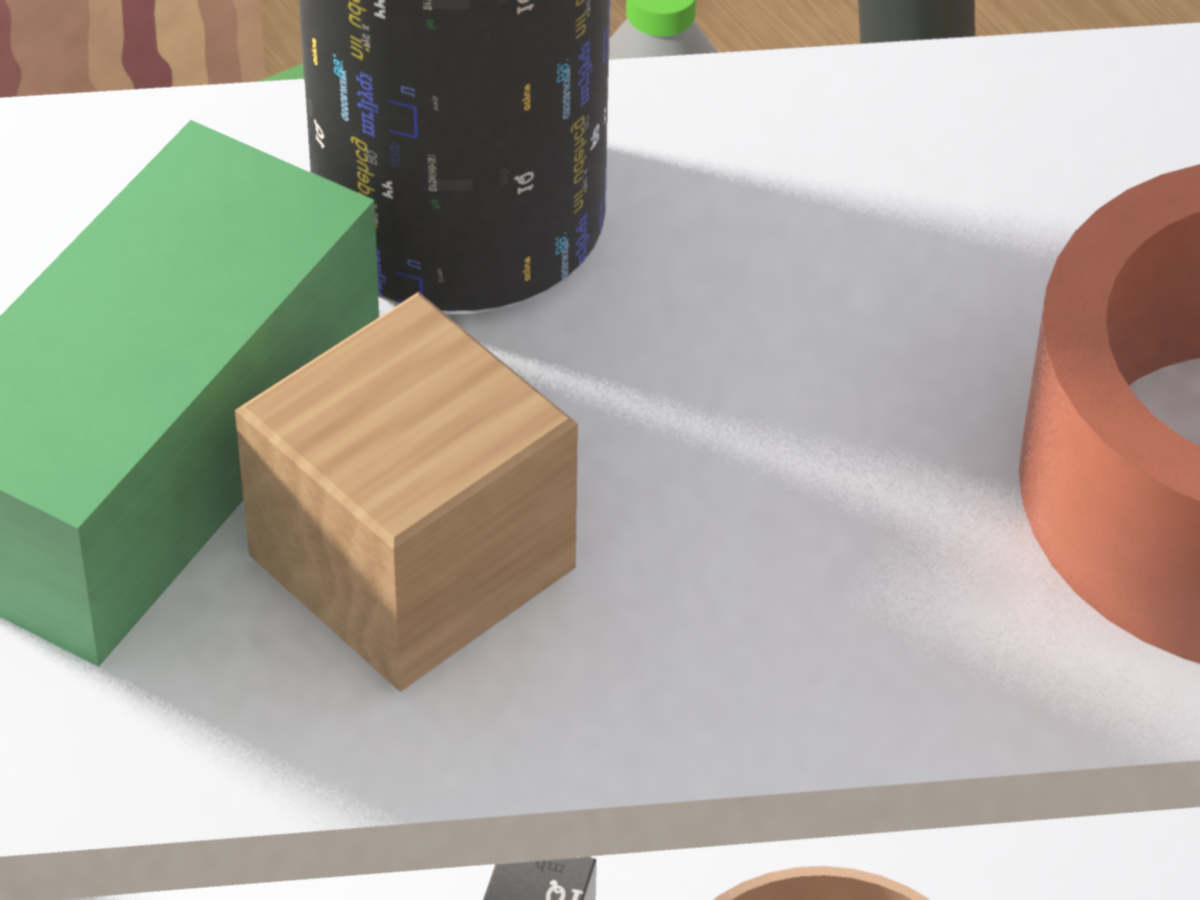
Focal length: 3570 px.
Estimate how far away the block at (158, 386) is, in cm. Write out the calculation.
Physical size: about 5.4 cm
Endpoints: (26, 288), (238, 446)
Size in the image = sqrt((238 - 26)^2 + (446 - 288)^2) = 264 px
Distance = focal length * physical size / size in the image = 3570 * 5.4 / 264 = 73.0 cm
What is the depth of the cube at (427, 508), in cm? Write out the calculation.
Physical size: about 6.6 cm
Endpoints: (319, 357), (504, 617)
Size in the image = sqrt((504 - 319)^2 + (617 - 357)^2) = 319 px
Distance = focal length * physical size / size in the image = 3570 * 6.6 / 319 = 73.9 cm
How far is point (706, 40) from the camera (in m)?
1.554
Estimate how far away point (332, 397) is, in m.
0.711
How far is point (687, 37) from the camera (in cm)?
153.8
